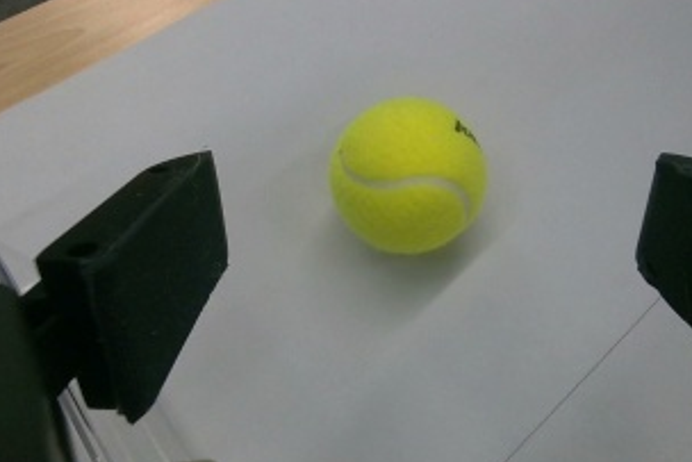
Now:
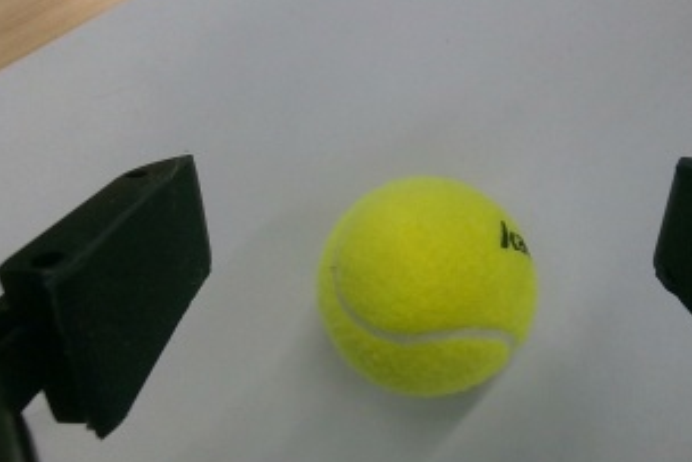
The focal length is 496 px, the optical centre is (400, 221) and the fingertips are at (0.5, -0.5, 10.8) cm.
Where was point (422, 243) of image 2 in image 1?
[400, 123]
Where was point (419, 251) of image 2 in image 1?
[398, 127]
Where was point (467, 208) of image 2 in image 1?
[433, 108]
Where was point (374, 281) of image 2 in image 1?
[367, 147]
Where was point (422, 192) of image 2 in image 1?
[402, 99]
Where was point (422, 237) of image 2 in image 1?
[400, 120]
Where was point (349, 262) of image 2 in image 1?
[351, 141]
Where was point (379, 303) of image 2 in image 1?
[370, 161]
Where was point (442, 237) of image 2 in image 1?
[415, 120]
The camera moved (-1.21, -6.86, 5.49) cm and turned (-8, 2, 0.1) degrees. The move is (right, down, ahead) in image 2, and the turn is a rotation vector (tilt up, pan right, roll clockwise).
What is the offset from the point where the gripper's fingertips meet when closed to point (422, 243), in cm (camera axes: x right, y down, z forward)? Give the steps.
Same point in image 1: (400, 123)
Lens distortion: small
With the camera's turn undone = (400, 123) rotated by (8, -2, -0.1) degrees = (382, 48)
Parallax in y = 48 − 243 = -195 px
Pixels from centre = 48 − 221 = -173 px
Depth = (focal length × move down − pixels from centre × move ahead) ÷ parallax = (496 × (-6.86) − (-173) × 5.49) ÷ (-195) = (-3402.56 − (-949.77)) ÷ (-195) = -2452.79 ÷ (-195) = 12.6 cm
Right of the camera = (x − centre x) × depth ÷ focal length = (422 − 400) × 12.6 ÷ 496 = 0.6 cm
Down from the camera = (y − centre y) × depth ÷ focal length = (243 − 221) × 12.6 ÷ 496 = 0.6 cm
From the fingertips = (right, down, depth) − fingertips = (0.6, 0.6, 12.6) − (0.5, -0.5, 10.8) = (0.1, 1.1, 1.8) cm
Between the fingers? maybe
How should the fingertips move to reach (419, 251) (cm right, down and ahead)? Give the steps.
Same point in image 1: (398, 127)
Lens distortion: small
With the camera's turn undone = (398, 127) rotated by (8, -2, -0.1) degrees = (380, 53)
Parallax in y = 53 − 251 = -198 px
Pixels from centre = 53 − 221 = -168 px
Depth = (focal length × move down − pixels from centre × move ahead) ÷ parallax = (496 × (-6.86) − (-168) × 5.49) ÷ (-198) = (-3402.56 − (-922.32)) ÷ (-198) = -2480.24 ÷ (-198) = 12.5 cm
Right of the camera = (x − centre x) × depth ÷ focal length = (419 − 400) × 12.5 ÷ 496 = 0.5 cm
Down from the camera = (y − centre y) × depth ÷ focal length = (251 − 221) × 12.5 ÷ 496 = 0.8 cm
From the fingertips = (right, down, depth) − fingertips = (0.5, 0.8, 12.5) − (0.5, -0.5, 10.8) = (0.0, 1.3, 1.7) cm
Between the fingers? maybe
